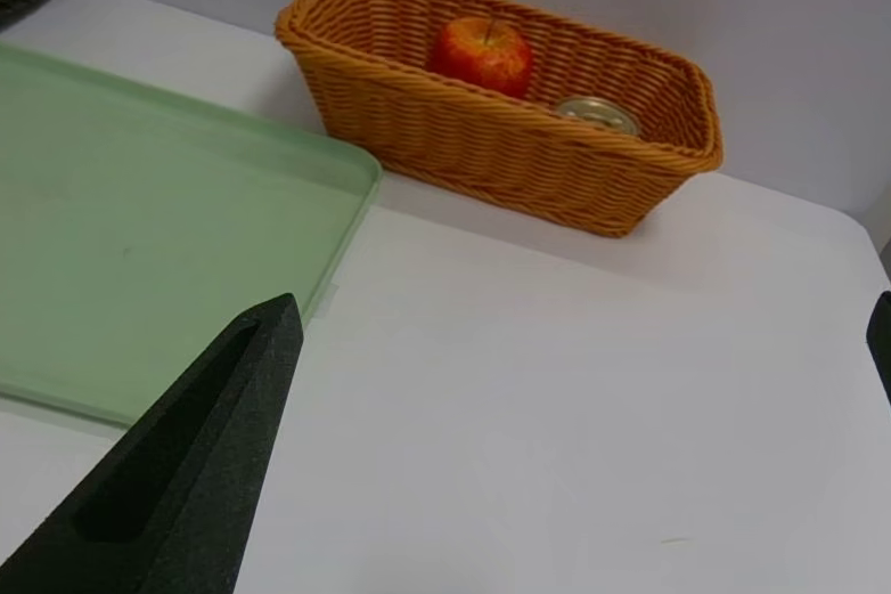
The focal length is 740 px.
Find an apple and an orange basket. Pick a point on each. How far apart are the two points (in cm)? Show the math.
Apple: pixel (480, 49), depth ≈ 52.2 cm
Orange basket: pixel (484, 143), depth ≈ 47.8 cm
Gap in the image plane ≈ 7.9 cm
Depth gap = 52.2 − 47.8 = 4.4 cm
Straight-line distance = √(gap in the image plane² + depth gap²) = √(7.9² + 4.4²) = 9.0 cm
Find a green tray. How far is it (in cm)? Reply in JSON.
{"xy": [49, 214], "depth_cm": 39.8}
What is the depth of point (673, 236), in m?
0.559
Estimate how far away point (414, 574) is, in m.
0.302
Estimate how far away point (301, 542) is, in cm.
30.0
